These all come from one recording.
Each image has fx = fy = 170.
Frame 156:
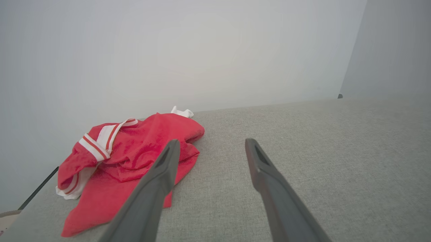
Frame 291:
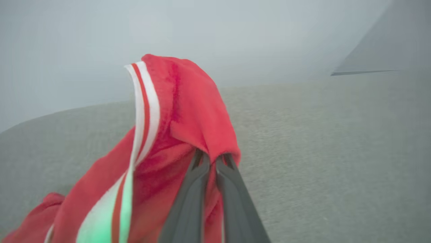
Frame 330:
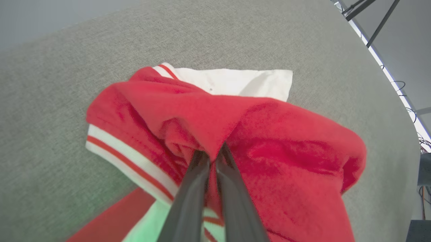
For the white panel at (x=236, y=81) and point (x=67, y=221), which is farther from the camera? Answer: The white panel at (x=236, y=81).
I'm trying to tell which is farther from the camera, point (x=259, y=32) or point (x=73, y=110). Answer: Point (x=259, y=32).
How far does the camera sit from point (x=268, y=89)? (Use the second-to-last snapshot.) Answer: 11.6 inches.
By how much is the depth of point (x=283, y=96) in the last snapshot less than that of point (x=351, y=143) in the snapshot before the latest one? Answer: 1.8 inches.
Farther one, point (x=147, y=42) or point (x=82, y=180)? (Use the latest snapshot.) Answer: Point (x=147, y=42).
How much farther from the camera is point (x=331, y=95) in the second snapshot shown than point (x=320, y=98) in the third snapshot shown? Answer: 2.7 inches.
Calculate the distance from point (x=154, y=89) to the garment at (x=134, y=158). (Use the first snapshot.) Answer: 15.4 inches.
